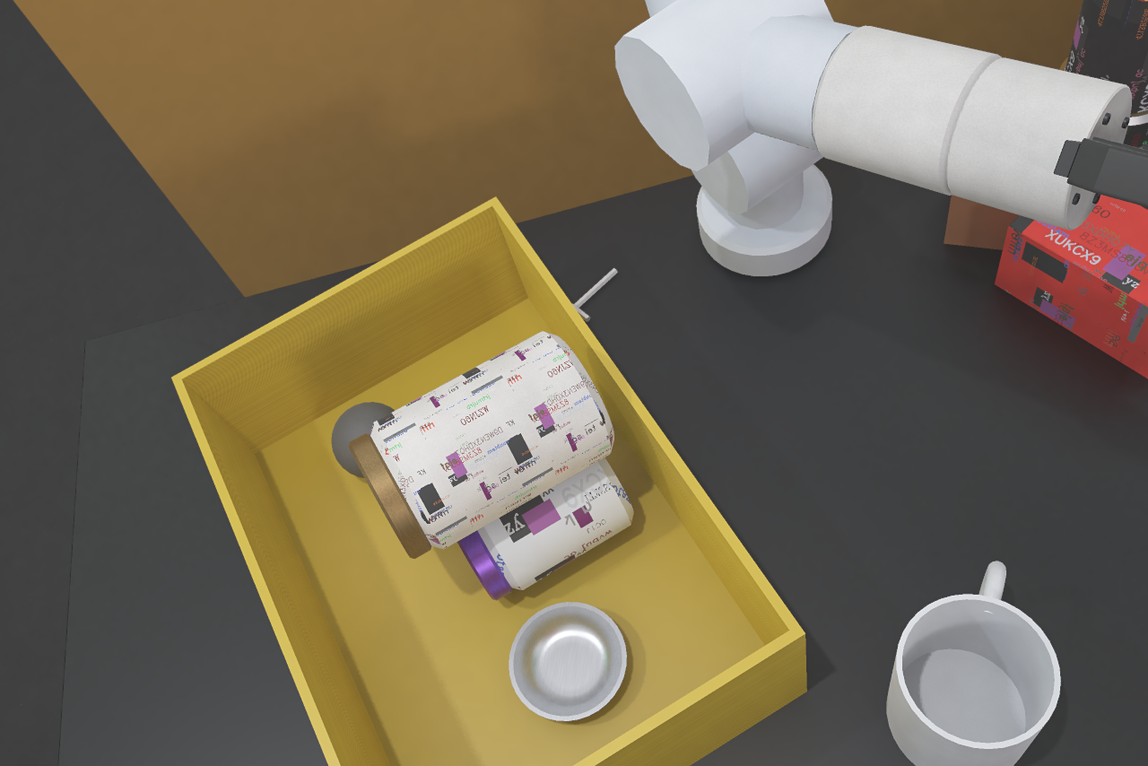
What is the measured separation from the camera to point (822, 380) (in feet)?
2.635

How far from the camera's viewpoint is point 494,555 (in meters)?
0.710

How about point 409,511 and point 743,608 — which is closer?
point 409,511

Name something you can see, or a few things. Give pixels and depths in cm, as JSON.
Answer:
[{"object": "bowl", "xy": [568, 661], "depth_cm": 72.7}, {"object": "hex key", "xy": [592, 293], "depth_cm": 87.7}]

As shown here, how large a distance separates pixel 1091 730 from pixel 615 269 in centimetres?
46.5

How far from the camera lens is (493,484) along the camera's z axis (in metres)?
0.650

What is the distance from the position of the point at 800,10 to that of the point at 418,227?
88.5cm

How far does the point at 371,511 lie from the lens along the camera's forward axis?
815 millimetres

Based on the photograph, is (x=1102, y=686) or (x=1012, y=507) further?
(x=1012, y=507)

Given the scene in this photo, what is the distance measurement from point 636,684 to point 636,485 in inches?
5.58

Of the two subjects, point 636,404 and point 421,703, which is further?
point 421,703

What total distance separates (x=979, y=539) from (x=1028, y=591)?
0.143 feet

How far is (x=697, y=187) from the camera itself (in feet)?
3.001

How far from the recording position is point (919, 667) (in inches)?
27.00

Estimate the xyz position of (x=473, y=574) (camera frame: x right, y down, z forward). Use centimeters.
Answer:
(-7.1, 13.5, 77.5)

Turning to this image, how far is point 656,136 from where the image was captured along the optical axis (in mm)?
601

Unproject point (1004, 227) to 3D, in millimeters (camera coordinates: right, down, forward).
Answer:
(316, -114, 807)

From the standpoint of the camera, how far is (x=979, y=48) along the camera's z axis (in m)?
1.292
